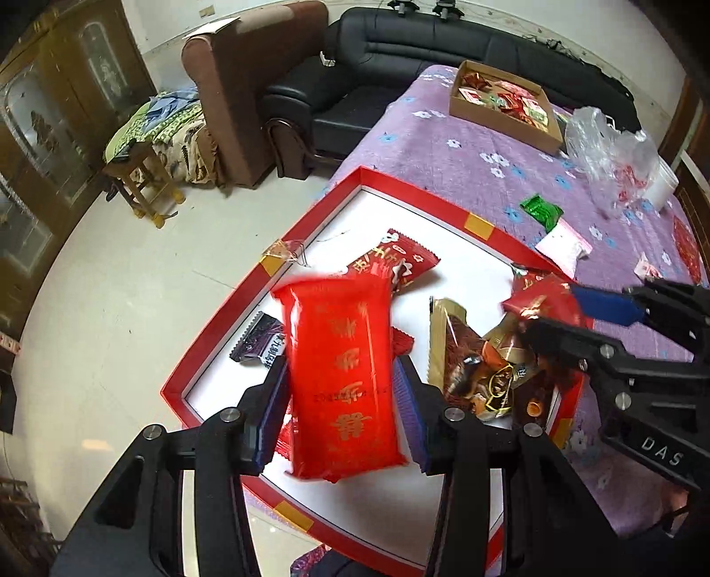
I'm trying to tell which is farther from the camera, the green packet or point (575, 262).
green packet

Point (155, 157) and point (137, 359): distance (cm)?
112.8

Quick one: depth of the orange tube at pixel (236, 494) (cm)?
Can't see any orange tube

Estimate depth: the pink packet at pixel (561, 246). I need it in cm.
22.0

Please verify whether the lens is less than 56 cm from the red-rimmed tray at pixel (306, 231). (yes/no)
Yes

